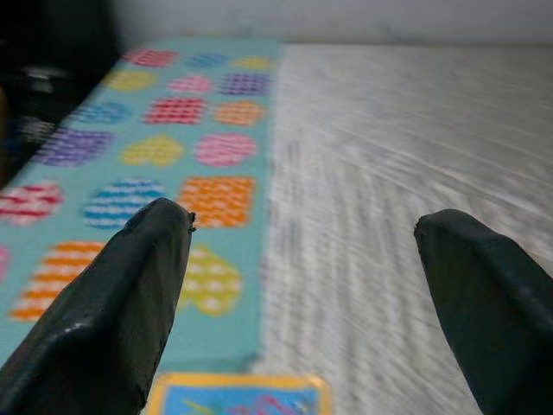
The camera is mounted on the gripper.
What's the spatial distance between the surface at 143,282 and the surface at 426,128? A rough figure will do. 83 centimeters.
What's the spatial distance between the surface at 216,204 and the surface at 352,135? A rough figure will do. 35 centimeters.
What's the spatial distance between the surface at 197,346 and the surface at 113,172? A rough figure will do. 42 centimeters.
